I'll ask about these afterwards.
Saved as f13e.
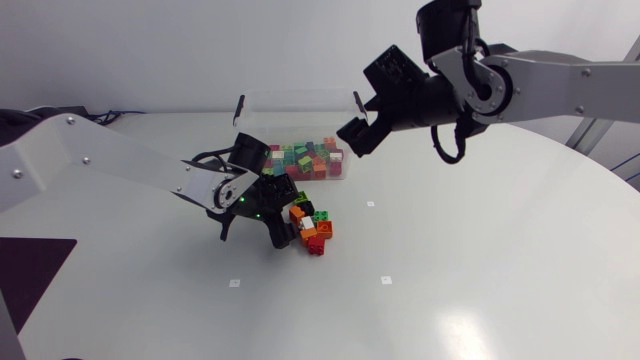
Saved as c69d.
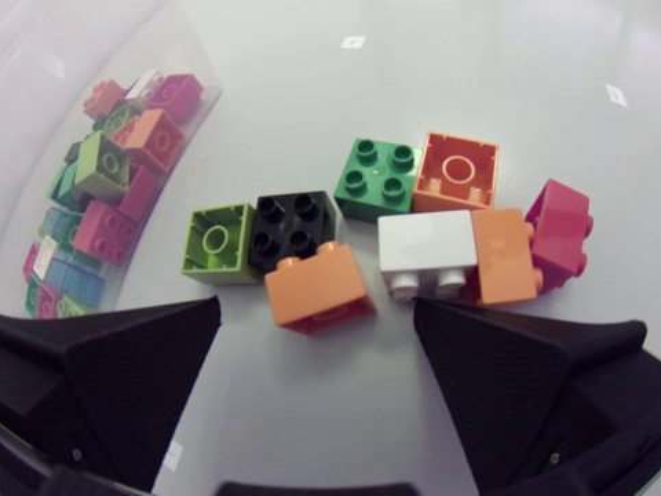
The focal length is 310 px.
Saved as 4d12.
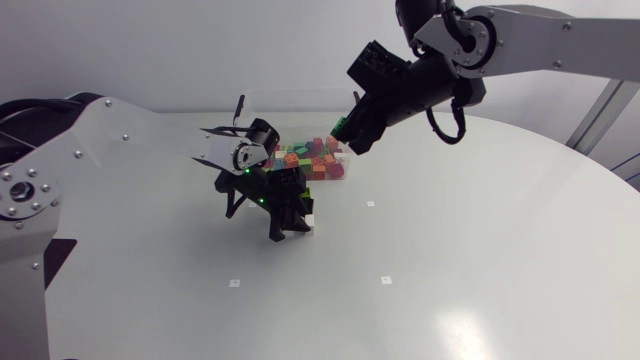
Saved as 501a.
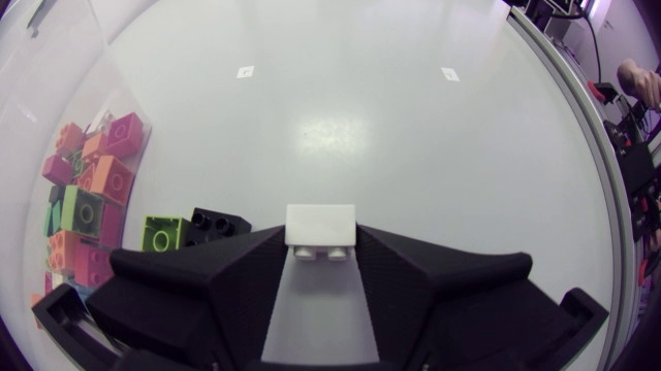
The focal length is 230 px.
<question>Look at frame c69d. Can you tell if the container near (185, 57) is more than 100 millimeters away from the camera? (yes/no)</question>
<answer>yes</answer>
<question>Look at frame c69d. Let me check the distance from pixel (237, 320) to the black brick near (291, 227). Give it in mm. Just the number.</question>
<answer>51</answer>
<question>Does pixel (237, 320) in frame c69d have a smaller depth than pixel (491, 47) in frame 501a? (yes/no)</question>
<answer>yes</answer>
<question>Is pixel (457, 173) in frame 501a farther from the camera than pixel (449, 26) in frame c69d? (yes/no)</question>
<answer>no</answer>
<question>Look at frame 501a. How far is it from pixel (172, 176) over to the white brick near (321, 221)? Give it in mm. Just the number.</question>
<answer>128</answer>
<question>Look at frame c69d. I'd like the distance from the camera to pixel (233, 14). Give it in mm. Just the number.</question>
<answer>268</answer>
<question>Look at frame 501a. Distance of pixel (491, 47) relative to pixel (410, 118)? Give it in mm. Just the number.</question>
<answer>208</answer>
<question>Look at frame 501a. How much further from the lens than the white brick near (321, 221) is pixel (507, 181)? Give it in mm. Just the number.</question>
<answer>38</answer>
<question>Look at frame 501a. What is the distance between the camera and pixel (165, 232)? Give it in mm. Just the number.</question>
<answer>113</answer>
